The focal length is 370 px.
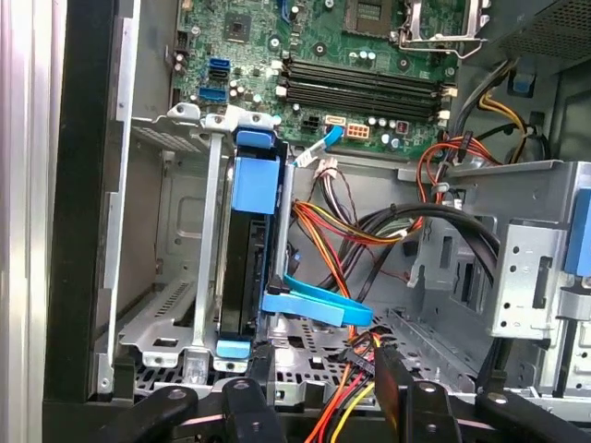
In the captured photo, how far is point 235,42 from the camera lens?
1.021 feet

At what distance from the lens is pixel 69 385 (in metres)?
0.164

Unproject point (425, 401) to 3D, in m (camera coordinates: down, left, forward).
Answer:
(0.050, -0.037, 0.103)

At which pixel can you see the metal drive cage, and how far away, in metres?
(171, 241), 0.333 metres

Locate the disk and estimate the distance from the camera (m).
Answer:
(243, 277), 0.189 m

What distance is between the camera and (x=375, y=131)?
1.079 feet

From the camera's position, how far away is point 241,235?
0.187 meters

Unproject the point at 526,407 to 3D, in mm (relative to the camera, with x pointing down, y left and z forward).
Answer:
(51, -65, 102)

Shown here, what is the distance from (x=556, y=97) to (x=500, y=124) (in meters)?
0.063

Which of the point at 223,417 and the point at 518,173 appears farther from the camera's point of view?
the point at 518,173

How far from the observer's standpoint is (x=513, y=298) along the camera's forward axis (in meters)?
0.195

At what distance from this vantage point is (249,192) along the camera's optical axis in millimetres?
182

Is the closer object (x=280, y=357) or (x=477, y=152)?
(x=280, y=357)

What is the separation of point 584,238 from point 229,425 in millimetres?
195

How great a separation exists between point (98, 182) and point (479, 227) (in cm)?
22.7

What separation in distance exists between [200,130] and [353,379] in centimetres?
15.3

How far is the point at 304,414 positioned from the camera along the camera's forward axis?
178 mm

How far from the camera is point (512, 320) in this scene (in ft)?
0.643
